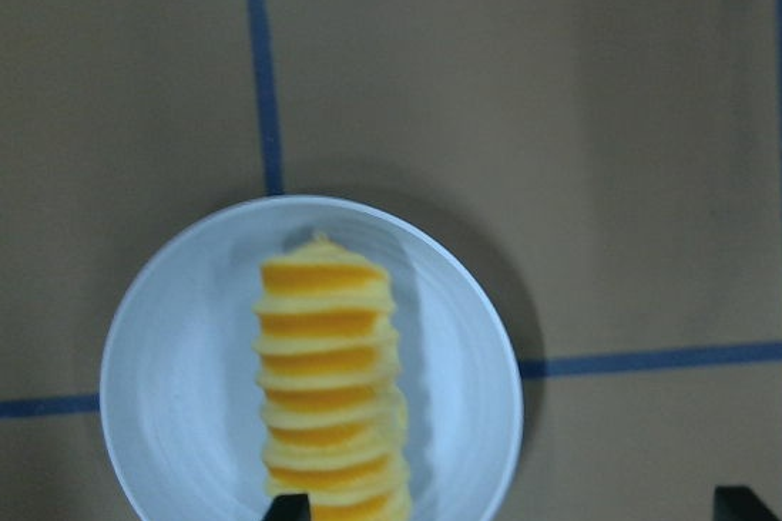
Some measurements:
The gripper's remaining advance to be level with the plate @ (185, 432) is 0.172m.
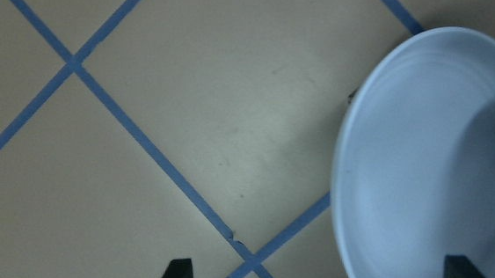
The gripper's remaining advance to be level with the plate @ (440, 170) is 0.152m.
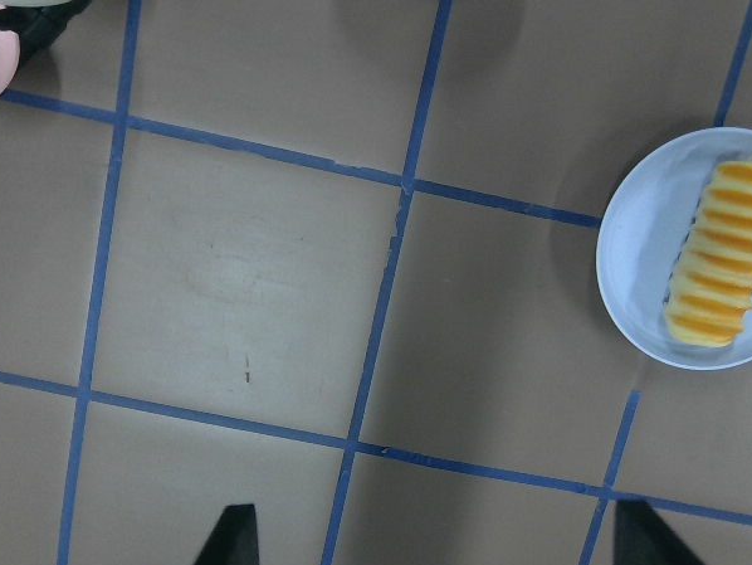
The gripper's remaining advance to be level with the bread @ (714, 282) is 0.319m.
